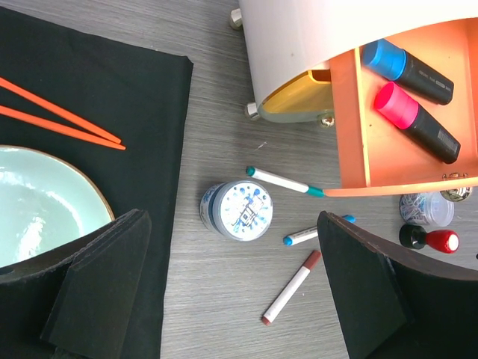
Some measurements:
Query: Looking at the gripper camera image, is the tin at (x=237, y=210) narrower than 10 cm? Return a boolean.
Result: True
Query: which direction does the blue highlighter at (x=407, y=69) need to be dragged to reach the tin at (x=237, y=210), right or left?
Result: Left
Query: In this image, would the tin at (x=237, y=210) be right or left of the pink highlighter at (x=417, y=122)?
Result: Left
